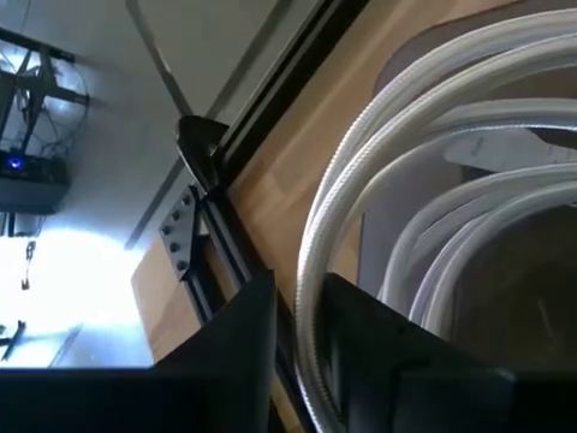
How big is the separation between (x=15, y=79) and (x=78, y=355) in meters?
1.827

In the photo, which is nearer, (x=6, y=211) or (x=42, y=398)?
(x=42, y=398)

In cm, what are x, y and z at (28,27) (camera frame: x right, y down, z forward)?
(-239.7, -174.5, 340.8)

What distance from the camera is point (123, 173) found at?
2.169 m

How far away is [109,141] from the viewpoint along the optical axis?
2.310m

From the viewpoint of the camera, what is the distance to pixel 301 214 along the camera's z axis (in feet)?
0.901

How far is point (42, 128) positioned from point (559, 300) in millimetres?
3440

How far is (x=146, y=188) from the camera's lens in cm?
197.8

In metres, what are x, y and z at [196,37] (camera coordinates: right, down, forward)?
(-0.430, -0.830, 1.787)

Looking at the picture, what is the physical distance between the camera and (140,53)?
7.022ft

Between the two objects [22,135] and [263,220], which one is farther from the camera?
[22,135]

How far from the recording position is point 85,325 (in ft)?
7.660

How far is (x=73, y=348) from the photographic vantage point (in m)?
2.433

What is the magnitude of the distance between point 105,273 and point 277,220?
2.233 m

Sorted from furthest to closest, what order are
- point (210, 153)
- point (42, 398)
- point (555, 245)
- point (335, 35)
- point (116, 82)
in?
1. point (116, 82)
2. point (210, 153)
3. point (335, 35)
4. point (555, 245)
5. point (42, 398)

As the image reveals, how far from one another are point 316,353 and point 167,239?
28.3cm

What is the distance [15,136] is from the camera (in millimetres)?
2698
